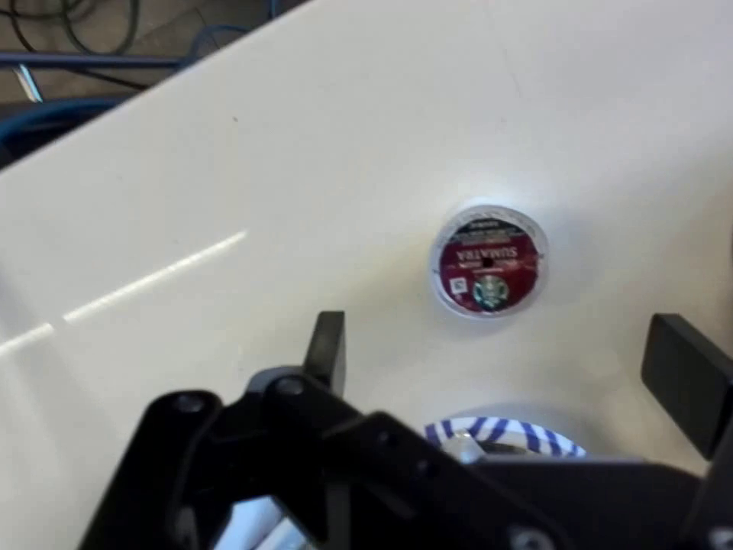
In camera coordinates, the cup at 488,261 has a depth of 22.6 cm.
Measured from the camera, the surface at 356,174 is 25.9 cm away.
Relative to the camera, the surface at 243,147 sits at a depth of 25.9 cm.
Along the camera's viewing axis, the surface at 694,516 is 7.2 cm out.
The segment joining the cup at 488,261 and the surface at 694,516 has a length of 15.9 cm.
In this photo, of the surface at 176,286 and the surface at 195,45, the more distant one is the surface at 195,45.
